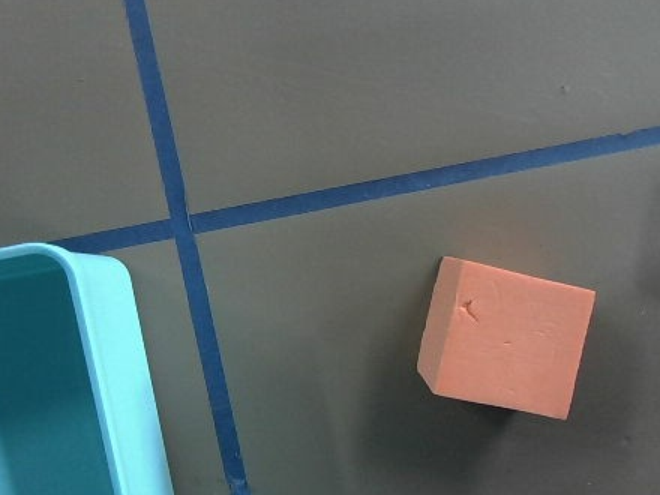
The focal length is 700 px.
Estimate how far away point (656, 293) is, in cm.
37.9
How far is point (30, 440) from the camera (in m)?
0.340
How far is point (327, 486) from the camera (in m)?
0.361
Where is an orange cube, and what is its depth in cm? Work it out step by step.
Location: (504, 335)
Edge pixels: (488, 403), (519, 273)
Size in pixels = sqrt((519 - 488)^2 + (403 - 273)^2) = 134 px
True size: about 5.9 cm
Depth = focal length * true size / size in pixels = 700 * 5.9 / 134 = 30.8 cm
